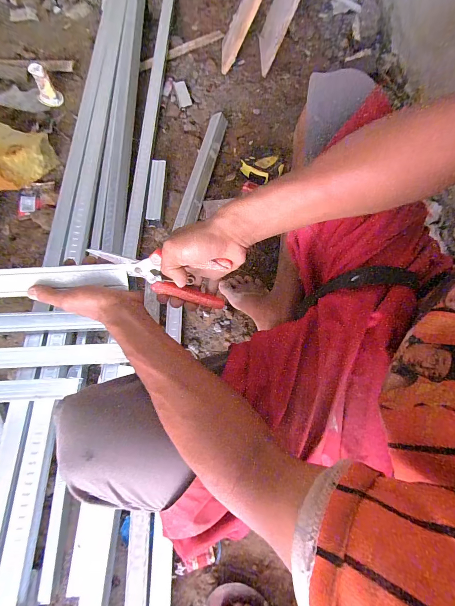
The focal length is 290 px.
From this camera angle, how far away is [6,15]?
0.95 metres

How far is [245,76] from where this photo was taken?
90.2 cm

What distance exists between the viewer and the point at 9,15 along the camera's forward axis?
952 millimetres

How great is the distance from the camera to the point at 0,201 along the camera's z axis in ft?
2.35

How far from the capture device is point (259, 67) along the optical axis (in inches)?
35.62

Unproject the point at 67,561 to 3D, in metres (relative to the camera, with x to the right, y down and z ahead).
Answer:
(-0.300, 0.484, 0.543)

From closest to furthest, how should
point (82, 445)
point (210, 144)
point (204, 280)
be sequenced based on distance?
point (82, 445)
point (204, 280)
point (210, 144)

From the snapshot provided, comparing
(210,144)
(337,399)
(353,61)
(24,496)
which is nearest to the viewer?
(337,399)

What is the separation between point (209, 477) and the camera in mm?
227

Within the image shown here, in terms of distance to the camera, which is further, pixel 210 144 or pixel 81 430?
pixel 210 144

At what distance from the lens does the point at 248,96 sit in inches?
34.88

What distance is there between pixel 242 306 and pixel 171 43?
906 mm

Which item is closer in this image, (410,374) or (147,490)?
(410,374)

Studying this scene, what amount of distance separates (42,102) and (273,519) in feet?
3.73

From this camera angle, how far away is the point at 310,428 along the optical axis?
1.038 feet

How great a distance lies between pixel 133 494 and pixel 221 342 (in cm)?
39.5

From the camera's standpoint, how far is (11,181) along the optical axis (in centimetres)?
71.2

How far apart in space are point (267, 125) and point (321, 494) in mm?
942

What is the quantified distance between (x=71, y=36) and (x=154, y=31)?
268 mm

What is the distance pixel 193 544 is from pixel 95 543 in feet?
1.21

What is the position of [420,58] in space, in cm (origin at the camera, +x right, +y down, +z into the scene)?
(52.8, -67.0, 79.4)

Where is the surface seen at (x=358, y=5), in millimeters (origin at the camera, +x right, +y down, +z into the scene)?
(426, -970, 944)

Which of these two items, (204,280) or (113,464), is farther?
(204,280)
